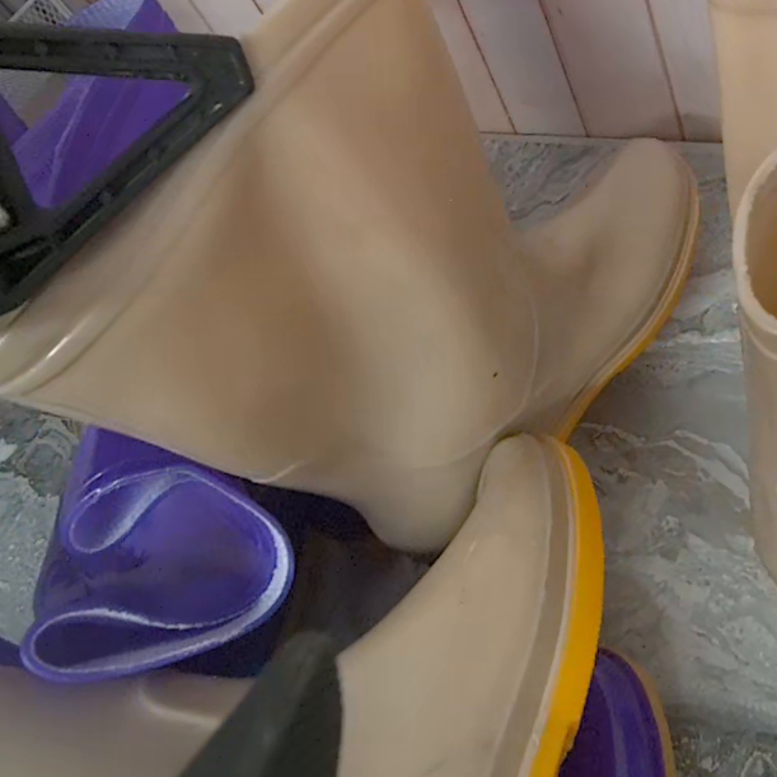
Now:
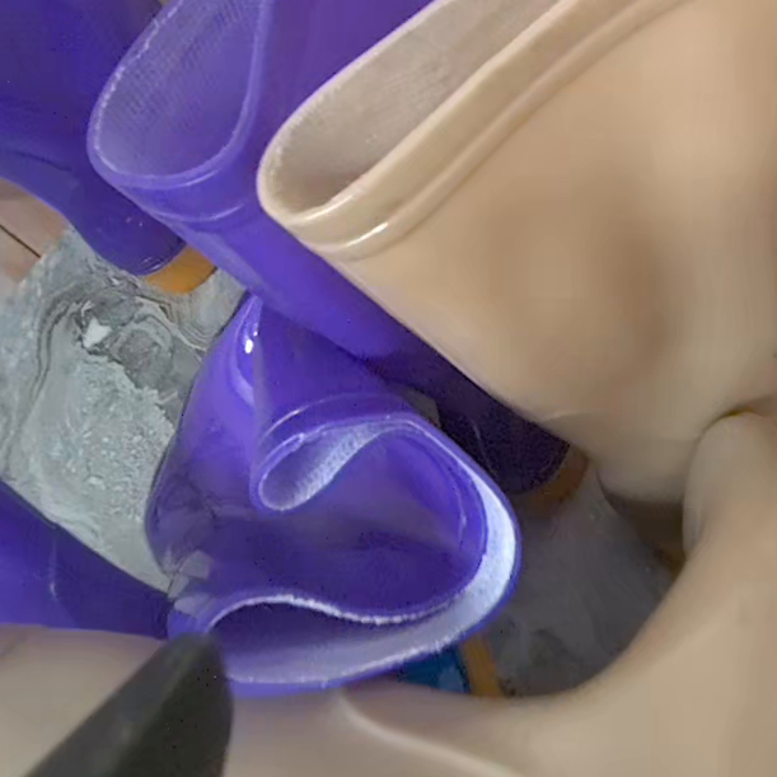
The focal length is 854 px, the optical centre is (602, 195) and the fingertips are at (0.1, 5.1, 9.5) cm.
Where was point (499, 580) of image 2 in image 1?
[276, 590]
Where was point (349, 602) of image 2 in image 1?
[156, 614]
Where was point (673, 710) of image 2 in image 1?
[390, 674]
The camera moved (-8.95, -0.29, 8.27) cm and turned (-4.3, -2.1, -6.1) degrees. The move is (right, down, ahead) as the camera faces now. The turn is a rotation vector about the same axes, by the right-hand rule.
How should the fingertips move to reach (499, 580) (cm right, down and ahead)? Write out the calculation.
Match in image 1: (276, 590)
Lens distortion: small
Without the rotation = (276, 590) rotated by (4.3, 2.1, 6.1) degrees = (285, 477)
Disparity in x = 285 - 499 = -214 px
Pixels from centre = 285 - 602 = -317 px
Depth = (focal length * move right - pixels from centre * move ahead) / disparity = (854 * (-8.95) - (-317) * 8.27) / (-214) = (-7643.3 - (-2621.59)) / (-214) = -5021.71 / (-214) = 23.5 cm
Right of the camera ~ -2.8 cm
Down from the camera ~ 9.9 cm
Offset = (right, down, depth) - fingertips = (-2.8, 9.9, 23.5) - (0.1, 5.1, 9.5) = (-2.9, 4.8, 14.0) cm
Would the fingertips close on that exact spot? no
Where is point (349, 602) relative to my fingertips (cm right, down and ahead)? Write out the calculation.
Match in image 1: (156, 614)
Lens distortion: small
Without the rotation = (156, 614) rotated by (4.3, 2.1, 6.1) degrees = (172, 485)
Disparity in x = 172 - 349 = -177 px
Pixels from centre = 172 - 602 = -430 px
Depth = (focal length * move right - pixels from centre * move ahead) / disparity = (854 * (-8.95) - (-430) * 8.27) / (-177) = (-7643.3 - (-3556.1)) / (-177) = -4087.2 / (-177) = 23.1 cm
Right of the camera ~ -6.8 cm
Down from the camera ~ 10.3 cm
Offset = (right, down, depth) - fingertips = (-6.8, 10.3, 23.1) - (0.1, 5.1, 9.5) = (-6.9, 5.2, 13.6) cm
Would the fingertips close on that exact spot? no
